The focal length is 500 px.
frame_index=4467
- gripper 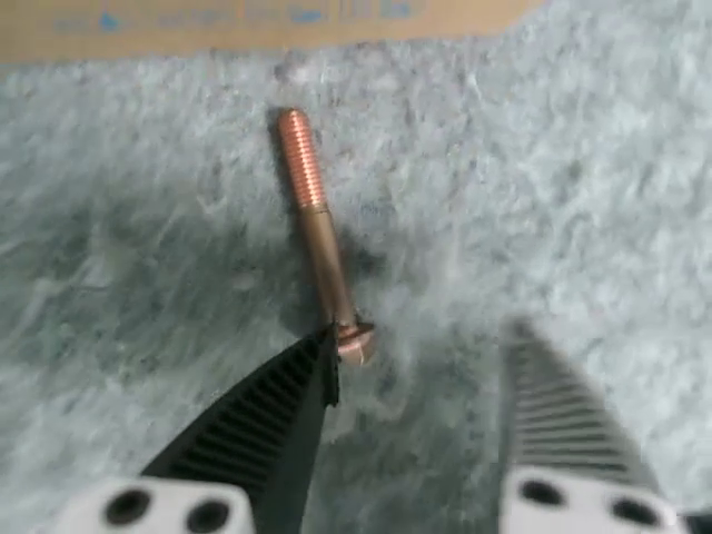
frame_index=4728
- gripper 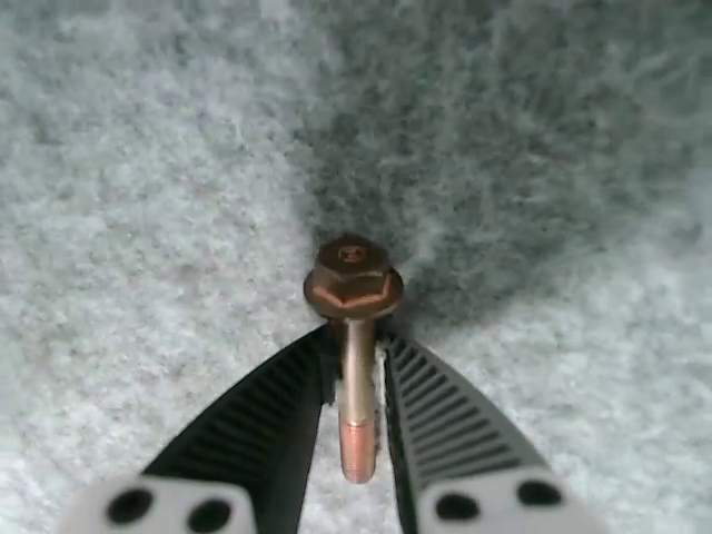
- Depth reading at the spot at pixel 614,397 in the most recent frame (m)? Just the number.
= 0.105
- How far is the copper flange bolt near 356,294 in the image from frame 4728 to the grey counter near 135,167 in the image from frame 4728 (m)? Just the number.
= 0.055
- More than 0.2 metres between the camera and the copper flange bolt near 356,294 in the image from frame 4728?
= No.
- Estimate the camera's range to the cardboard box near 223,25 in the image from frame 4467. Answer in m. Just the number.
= 0.123
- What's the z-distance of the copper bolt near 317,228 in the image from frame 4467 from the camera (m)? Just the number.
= 0.143
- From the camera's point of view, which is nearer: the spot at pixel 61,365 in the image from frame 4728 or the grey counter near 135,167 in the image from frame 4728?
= grey counter near 135,167 in the image from frame 4728
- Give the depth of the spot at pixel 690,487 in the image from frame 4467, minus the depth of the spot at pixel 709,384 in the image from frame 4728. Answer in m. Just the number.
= 0.076
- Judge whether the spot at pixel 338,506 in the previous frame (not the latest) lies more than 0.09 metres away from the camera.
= Yes.
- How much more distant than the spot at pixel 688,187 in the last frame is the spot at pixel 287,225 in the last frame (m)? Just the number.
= 0.021
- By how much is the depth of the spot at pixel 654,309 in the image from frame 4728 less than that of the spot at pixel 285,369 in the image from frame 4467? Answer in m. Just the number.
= 0.022
